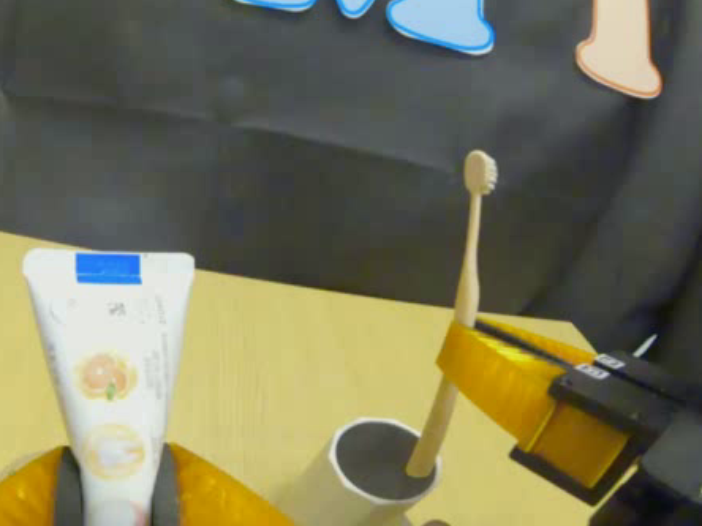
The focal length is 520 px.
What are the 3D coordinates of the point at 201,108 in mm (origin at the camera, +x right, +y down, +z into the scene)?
(-202, -252, 670)

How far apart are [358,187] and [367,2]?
12.37 inches

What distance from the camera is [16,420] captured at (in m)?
0.33

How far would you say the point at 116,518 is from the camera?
0.10 m

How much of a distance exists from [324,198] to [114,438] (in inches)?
27.36

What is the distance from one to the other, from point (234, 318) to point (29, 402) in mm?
279

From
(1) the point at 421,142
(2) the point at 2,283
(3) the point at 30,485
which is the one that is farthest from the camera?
(1) the point at 421,142

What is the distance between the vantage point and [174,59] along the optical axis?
63.0 cm

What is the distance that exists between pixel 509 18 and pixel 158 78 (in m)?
0.57

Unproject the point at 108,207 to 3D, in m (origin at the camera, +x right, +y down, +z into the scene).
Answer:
(-0.359, -0.094, 0.689)

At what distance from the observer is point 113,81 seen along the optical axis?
0.62 metres

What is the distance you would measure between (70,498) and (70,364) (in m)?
0.04

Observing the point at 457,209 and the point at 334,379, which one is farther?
the point at 457,209

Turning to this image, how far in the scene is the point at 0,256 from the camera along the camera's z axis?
0.53 m

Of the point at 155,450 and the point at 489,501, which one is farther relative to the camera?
the point at 489,501

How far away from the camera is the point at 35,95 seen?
1.931 ft

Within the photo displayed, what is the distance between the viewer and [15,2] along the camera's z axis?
521 millimetres

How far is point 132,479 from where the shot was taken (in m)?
0.10

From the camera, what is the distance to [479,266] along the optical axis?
876 mm

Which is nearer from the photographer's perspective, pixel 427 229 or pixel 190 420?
pixel 190 420

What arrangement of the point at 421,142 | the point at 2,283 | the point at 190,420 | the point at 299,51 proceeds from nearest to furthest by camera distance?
the point at 190,420 < the point at 2,283 < the point at 299,51 < the point at 421,142

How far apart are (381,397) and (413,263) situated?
0.36 meters

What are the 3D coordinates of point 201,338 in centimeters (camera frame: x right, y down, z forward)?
(-16.1, 9.7, 53.9)
